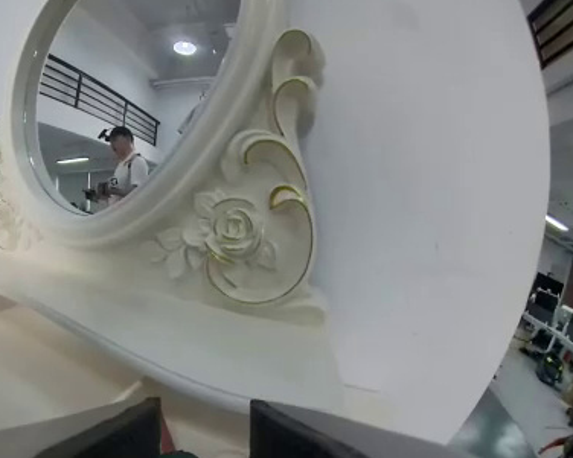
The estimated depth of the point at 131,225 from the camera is 0.241 m.
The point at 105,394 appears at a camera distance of 0.149 m.
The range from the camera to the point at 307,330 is 0.245 m.
